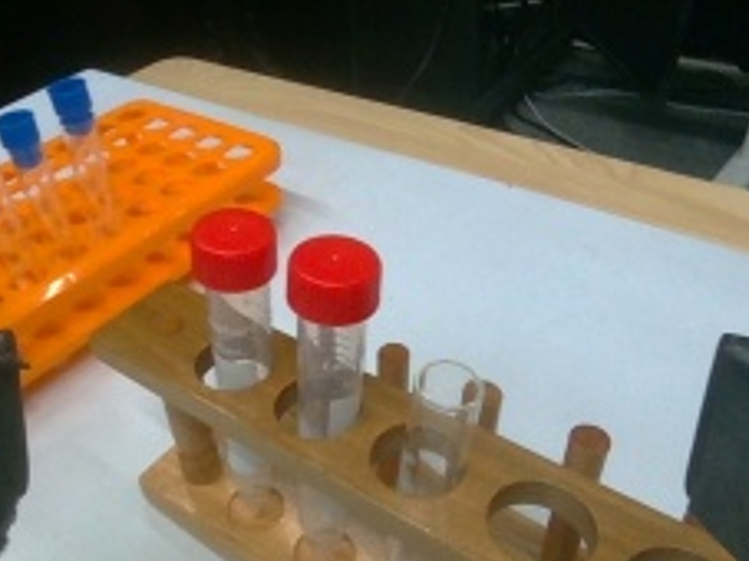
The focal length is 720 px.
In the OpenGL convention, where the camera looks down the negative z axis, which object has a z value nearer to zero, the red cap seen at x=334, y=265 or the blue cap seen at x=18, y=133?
the red cap
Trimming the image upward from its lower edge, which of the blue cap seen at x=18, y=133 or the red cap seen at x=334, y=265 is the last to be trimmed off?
the blue cap
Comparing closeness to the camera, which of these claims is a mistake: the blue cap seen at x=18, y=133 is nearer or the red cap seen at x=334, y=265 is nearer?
the blue cap is nearer
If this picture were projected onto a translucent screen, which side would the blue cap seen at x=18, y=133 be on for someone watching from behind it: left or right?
right
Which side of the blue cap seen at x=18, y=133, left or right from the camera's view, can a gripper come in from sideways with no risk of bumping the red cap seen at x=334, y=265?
left
